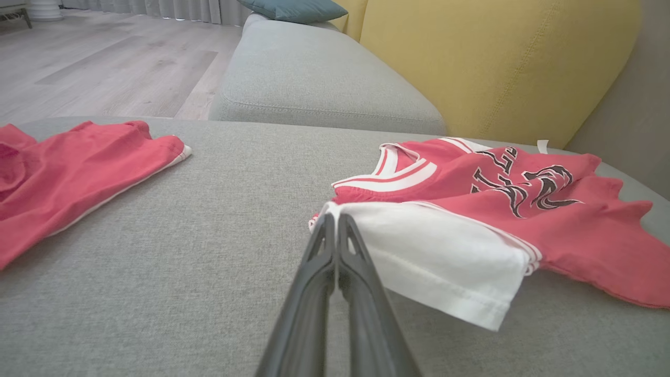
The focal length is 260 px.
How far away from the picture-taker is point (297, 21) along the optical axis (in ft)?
4.461

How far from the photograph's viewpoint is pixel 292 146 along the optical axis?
1.035 ft

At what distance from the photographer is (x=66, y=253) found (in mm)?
162

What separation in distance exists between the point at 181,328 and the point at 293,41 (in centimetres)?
98.0

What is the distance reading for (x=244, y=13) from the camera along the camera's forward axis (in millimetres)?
2909

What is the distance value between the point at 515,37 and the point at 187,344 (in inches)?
27.84

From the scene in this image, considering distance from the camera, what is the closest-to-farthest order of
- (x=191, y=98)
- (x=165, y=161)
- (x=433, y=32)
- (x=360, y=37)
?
(x=165, y=161) < (x=433, y=32) < (x=191, y=98) < (x=360, y=37)

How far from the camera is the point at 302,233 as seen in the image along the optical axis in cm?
20.4

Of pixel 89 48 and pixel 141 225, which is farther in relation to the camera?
pixel 89 48

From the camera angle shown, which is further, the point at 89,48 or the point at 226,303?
the point at 89,48

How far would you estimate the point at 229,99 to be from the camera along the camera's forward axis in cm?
51.3

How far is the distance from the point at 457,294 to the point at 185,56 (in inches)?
88.57

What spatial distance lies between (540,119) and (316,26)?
3.809 ft

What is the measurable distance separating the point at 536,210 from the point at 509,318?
0.440 feet

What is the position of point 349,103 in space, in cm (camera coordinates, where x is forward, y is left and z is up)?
(56.2, -3.1, 21.3)

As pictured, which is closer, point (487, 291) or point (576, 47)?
point (487, 291)

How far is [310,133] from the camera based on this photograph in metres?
0.363

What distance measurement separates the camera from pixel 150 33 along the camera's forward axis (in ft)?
6.971

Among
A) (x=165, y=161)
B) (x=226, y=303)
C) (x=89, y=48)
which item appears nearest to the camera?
(x=226, y=303)

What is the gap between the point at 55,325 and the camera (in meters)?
0.131

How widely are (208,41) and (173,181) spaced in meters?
2.589

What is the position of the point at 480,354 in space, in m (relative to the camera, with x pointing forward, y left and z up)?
(0.157, -0.092, -0.097)

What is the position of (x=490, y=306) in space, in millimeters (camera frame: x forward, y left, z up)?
(128, -79, -54)
